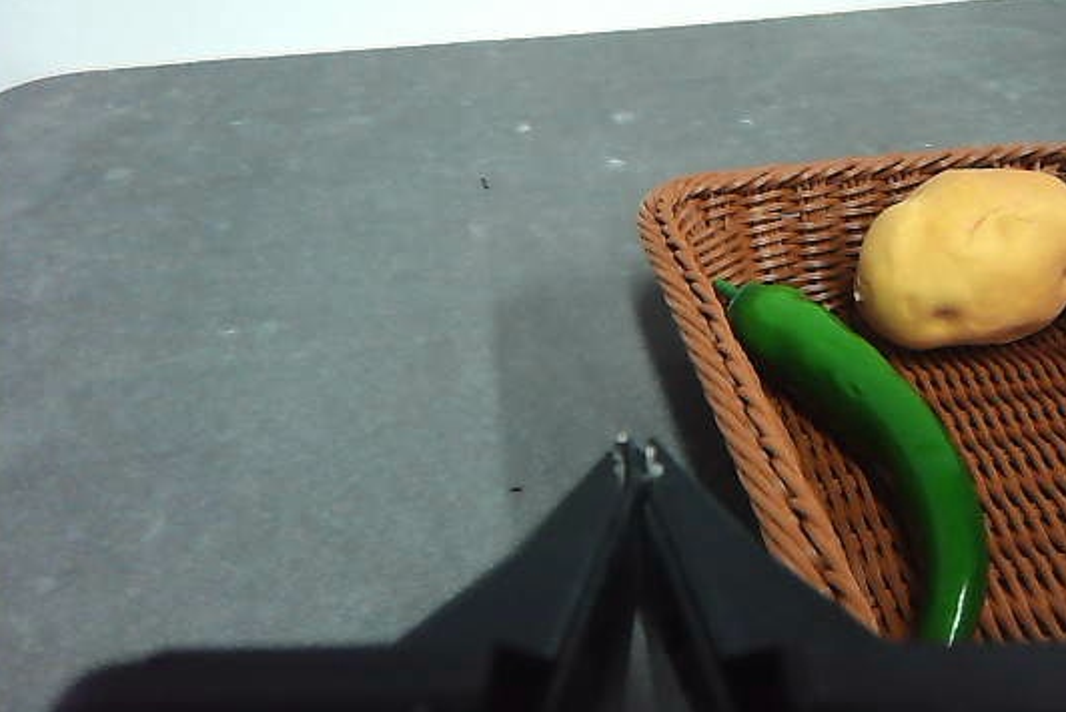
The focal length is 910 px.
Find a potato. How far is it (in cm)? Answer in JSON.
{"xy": [978, 259], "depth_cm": 30.7}
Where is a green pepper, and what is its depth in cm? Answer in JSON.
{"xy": [802, 345], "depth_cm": 30.2}
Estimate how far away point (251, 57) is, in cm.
71.2
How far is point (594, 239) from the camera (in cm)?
44.9
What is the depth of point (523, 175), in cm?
51.6
